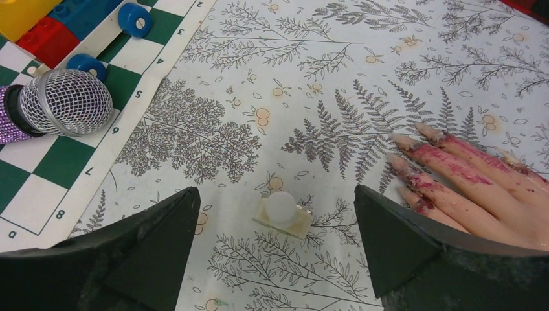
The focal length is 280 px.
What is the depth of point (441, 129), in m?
0.222
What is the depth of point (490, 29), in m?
0.253
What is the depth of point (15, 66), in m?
0.257
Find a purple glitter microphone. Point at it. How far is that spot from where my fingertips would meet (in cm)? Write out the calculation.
Where the fingertips would meet: at (275, 193), depth ≈ 14.9 cm
Purple glitter microphone: at (59, 106), depth ≈ 19.0 cm
Ahead = object depth − fingertip depth = 19.0 − 14.9 = 4.1 cm
Right of the fingertips ≈ -14.8 cm
Down from the fingertips ≈ -5.4 cm
Straight-line distance = √(ahead² + right² + down²) = √(4.1² + (-14.8)² + (-5.4)²) = 16.3 cm
